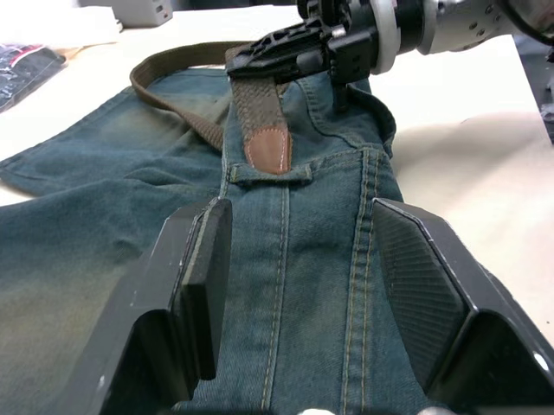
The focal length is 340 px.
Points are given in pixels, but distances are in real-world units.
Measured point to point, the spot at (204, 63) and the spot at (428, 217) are 0.417 m apart.
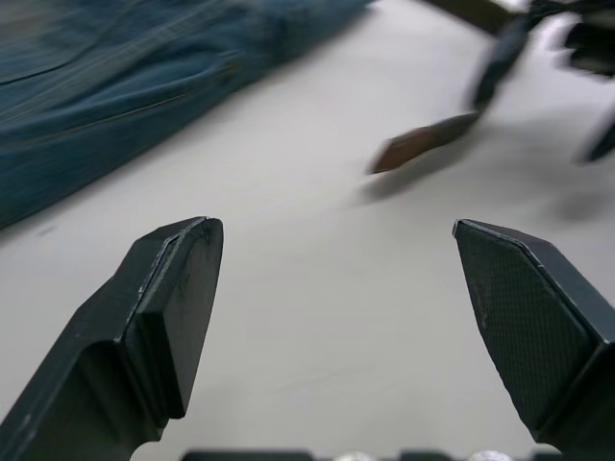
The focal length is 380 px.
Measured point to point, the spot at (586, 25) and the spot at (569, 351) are 0.225 m apart.
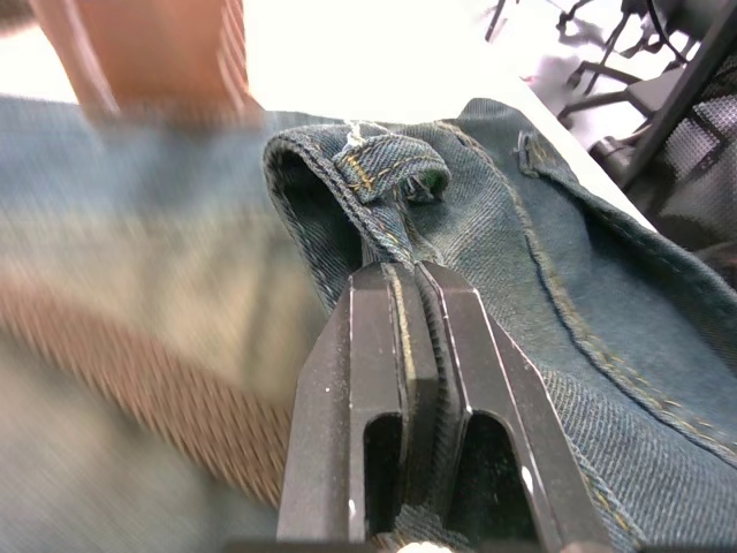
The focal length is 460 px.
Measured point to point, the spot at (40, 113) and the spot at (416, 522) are 0.202 m apart.
